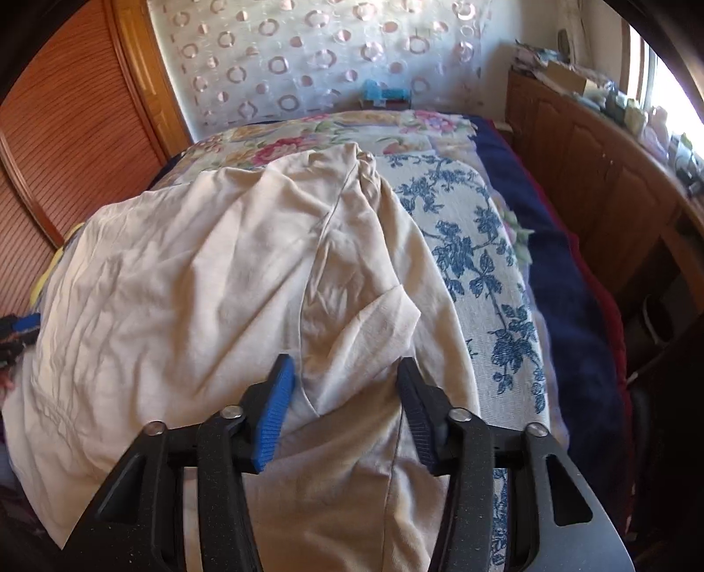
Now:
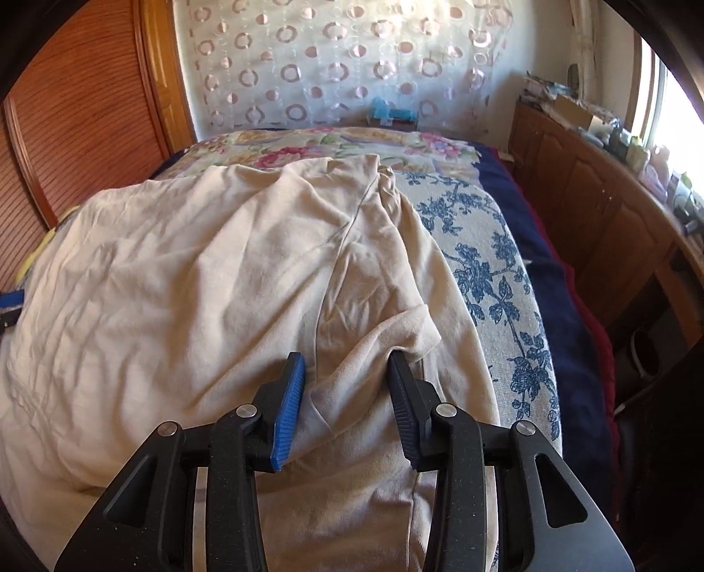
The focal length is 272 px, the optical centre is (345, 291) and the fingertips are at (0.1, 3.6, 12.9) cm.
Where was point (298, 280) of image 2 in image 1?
[282, 271]
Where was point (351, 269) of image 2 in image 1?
[331, 257]
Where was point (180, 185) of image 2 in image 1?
[175, 193]
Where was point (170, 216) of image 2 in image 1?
[167, 223]
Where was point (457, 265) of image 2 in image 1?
[438, 242]
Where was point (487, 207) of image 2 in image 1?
[470, 181]
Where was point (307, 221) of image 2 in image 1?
[290, 215]
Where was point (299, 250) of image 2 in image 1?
[282, 243]
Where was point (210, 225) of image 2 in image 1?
[205, 228]
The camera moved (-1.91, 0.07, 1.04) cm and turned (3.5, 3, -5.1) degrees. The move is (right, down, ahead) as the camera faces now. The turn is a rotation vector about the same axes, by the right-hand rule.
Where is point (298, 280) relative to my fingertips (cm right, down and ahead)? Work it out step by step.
Match in image 1: (282, 271)
Lens distortion: small
Without the rotation = (282, 271) rotated by (-3.5, -3, 5.1) degrees = (268, 281)
Shift in x = 268 - 298 = -30 px
Pixels from centre = 268 - 345 = -77 px
Depth = (focal length × move right - pixels from centre × move ahead) / shift = (272 × (-1.91) - (-77) × 1.04) / (-30) = (-519.52 - (-80.08)) / (-30) = -439.44 / (-30) = 14.6 cm
Right of the camera = (x - centre x) × depth / focal length = (298 - 345) × 14.6 / 272 = -2.5 cm
Down from the camera = (y - centre y) × depth / focal length = (280 - 291) × 14.6 / 272 = -0.6 cm
From the fingertips = (right, down, depth) - fingertips = (-2.5, -0.6, 14.6) - (0.1, 3.6, 12.9) = (-2.6, -4.2, 1.7) cm
If I closed now, would that point be between the fingertips? no
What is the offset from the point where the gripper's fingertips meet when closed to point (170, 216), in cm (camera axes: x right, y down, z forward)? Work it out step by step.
Match in image 1: (167, 223)
Lens distortion: too large to triangulate
Depth by eye ≈ 19.8 cm
Right of the camera ≈ -15.5 cm
Down from the camera ≈ -6.7 cm
From the fingertips = (right, down, depth) - fingertips = (-15.5, -6.7, 19.8) - (0.1, 3.6, 12.9) = (-15.6, -10.3, 6.9) cm
If I closed now, would that point be between the fingertips? no
